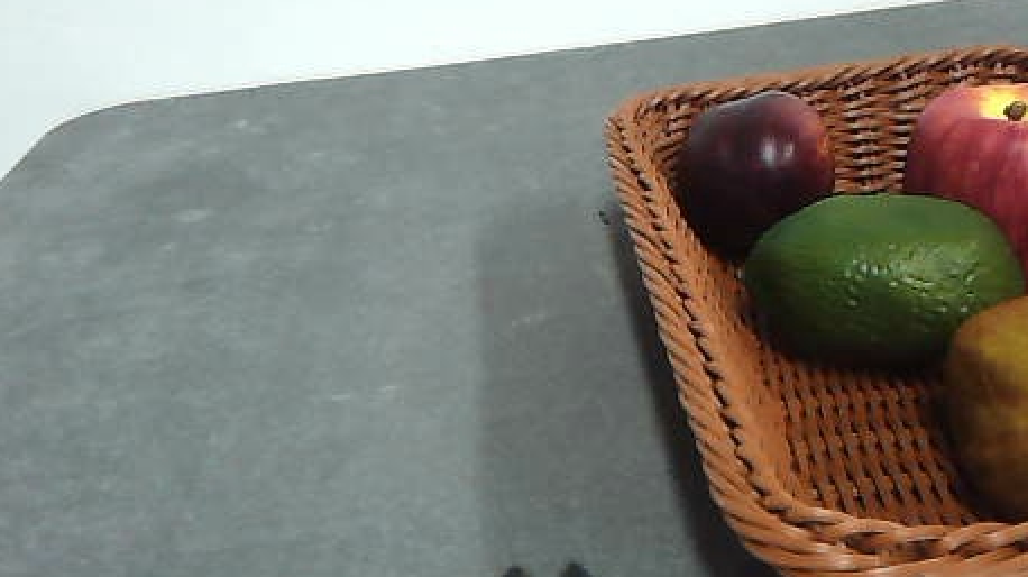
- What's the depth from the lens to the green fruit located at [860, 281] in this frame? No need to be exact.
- Roughly 12 in.
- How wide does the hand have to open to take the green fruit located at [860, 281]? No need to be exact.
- It measures about 2 in.
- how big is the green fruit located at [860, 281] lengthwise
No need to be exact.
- Probably 3 in.
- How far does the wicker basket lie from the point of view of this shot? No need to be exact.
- Looks like 12 in.
